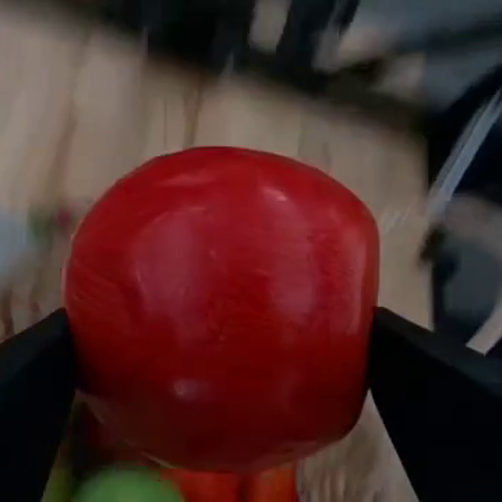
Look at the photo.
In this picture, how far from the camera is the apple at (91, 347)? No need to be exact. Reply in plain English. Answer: Seen from the camera, the apple at (91, 347) lies at a depth of 4 in.
